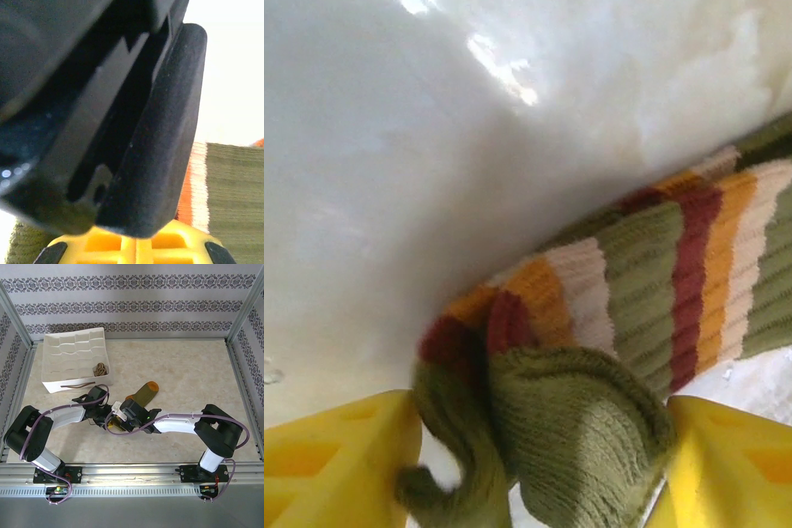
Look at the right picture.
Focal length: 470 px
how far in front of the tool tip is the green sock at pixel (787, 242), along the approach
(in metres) 0.045 m
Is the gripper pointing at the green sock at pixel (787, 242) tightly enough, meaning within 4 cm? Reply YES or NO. NO
